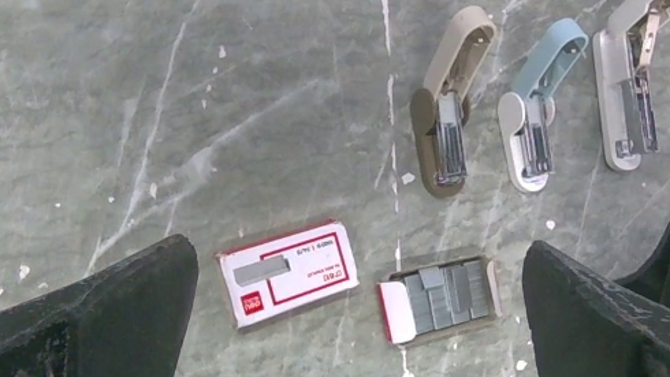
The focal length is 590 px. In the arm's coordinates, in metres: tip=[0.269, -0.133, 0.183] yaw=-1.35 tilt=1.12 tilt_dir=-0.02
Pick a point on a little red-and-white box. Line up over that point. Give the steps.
Little red-and-white box: at (308, 250)
Going straight down, the gripper lands at: (225, 262)
Offset right in the picture ≈ 0.043 m
Offset up in the picture ≈ 0.007 m
Picture right, in the arm's axes = (cos(yaw), sin(yaw)) = (cos(-1.35), sin(-1.35)) = (0.219, -0.976)
Picture up, in the arm's axes = (-sin(yaw), cos(yaw)) = (0.976, 0.219)
Move = offset right × picture right + offset up × picture up = 0.043 × (0.219, -0.976) + 0.007 × (0.976, 0.219) = (0.016, -0.040) m
Goal = tip + move = (0.269, -0.133) + (0.016, -0.040) = (0.285, -0.173) m
Length of the move = √(0.016² + (-0.040)²) = 0.043 m
Lined up to begin with (within 0.02 m)? 0.043 ≥ 0.02, so no
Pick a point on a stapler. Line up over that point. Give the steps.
Stapler: at (525, 103)
Going straight down, the gripper lands at: (225, 262)
Offset right in the picture ≈ 0.178 m
Offset up in the picture ≈ 0.105 m
Picture right, in the arm's axes = (cos(yaw), sin(yaw)) = (cos(-1.35), sin(-1.35)) = (0.219, -0.976)
Picture up, in the arm's axes = (-sin(yaw), cos(yaw)) = (0.976, 0.219)
Move = offset right × picture right + offset up × picture up = 0.178 × (0.219, -0.976) + 0.105 × (0.976, 0.219) = (0.141, -0.151) m
Goal = tip + move = (0.269, -0.133) + (0.141, -0.151) = (0.410, -0.284) m
Length of the move = √(0.141² + (-0.151)²) = 0.207 m
Lined up to begin with (within 0.02 m)? 0.207 ≥ 0.02, so no
